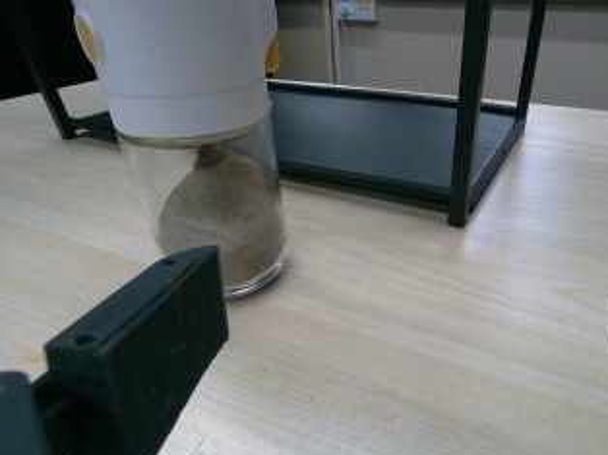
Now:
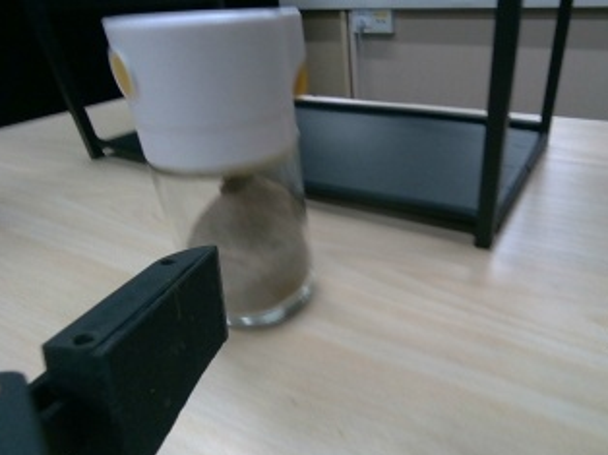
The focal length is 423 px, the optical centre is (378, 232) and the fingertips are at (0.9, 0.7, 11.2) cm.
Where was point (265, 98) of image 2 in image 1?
[234, 65]
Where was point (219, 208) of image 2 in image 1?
[192, 181]
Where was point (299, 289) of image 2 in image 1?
[273, 265]
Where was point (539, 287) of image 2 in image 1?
[509, 263]
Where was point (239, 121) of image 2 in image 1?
[208, 87]
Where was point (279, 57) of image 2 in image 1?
[250, 23]
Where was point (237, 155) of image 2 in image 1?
[208, 126]
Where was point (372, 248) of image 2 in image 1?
[347, 226]
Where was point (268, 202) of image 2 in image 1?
[241, 176]
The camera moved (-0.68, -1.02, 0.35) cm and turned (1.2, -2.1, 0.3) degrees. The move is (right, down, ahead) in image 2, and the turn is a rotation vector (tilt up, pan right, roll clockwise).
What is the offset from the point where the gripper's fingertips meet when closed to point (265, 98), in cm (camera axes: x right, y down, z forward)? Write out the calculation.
In image 1: (234, 65)
Lens distortion: small, but the shift is too small to rely on once the turn is undone
Depth by eye ~ 20.2 cm
Right of the camera = (x - centre x) * depth / focal length = (265 - 378) * 20.2 / 423 = -5.4 cm
Down from the camera = (y - centre y) * depth / focal length = (98 - 232) * 20.2 / 423 = -6.4 cm
From the fingertips = (right, down, depth) - fingertips = (-5.4, -6.4, 20.2) - (0.9, 0.7, 11.2) = (-6.3, -7.1, 9.0) cm
Would closing now pinch that exact spot? no
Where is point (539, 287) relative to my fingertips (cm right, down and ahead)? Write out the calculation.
In image 1: (509, 263)
Lens distortion: small, but the shift is too small to rely on once the turn is undone
Depth by eye ~ 27.5 cm
Right of the camera = (x - centre x) * depth / focal length = (539 - 378) * 27.5 / 423 = 10.5 cm
Down from the camera = (y - centre y) * depth / focal length = (287 - 232) * 27.5 / 423 = 3.6 cm
From the fingertips = (right, down, depth) - fingertips = (10.5, 3.6, 27.5) - (0.9, 0.7, 11.2) = (9.6, 2.9, 16.3) cm
Would closing now pinch that exact spot? no
